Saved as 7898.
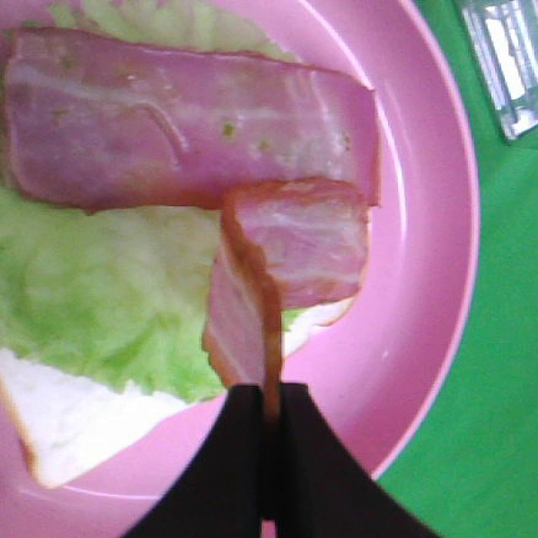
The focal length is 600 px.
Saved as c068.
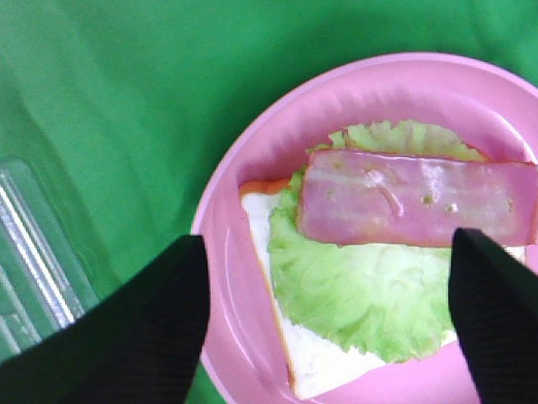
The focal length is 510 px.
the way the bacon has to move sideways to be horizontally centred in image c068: left.
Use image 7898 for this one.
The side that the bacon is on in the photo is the left.
